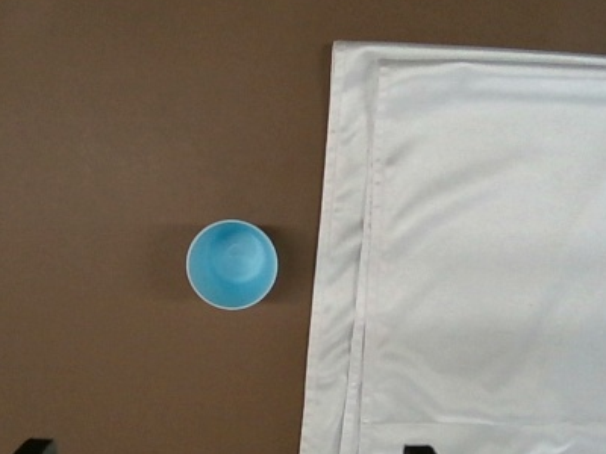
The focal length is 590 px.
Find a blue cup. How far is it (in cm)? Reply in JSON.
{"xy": [231, 258], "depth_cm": 57.5}
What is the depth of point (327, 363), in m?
0.581
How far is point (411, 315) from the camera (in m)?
0.577
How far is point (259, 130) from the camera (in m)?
0.569
